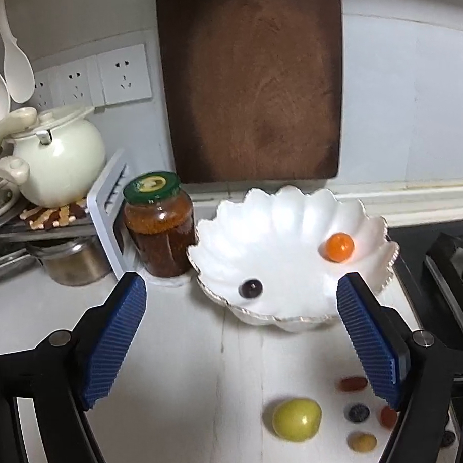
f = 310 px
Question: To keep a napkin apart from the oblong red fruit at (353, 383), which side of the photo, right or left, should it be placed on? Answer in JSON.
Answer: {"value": "left"}

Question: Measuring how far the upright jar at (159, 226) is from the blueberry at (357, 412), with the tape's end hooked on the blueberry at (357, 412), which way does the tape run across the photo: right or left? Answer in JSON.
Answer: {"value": "left"}

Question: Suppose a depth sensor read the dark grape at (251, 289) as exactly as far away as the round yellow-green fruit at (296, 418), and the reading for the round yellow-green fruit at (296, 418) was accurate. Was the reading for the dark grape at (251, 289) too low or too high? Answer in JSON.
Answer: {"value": "too low"}

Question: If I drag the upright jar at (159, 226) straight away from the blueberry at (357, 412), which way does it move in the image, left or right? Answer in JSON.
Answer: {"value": "left"}

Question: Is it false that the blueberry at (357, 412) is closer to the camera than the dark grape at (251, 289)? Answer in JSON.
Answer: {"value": "no"}

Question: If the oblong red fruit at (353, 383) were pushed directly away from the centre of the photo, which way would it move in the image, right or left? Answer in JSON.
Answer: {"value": "right"}

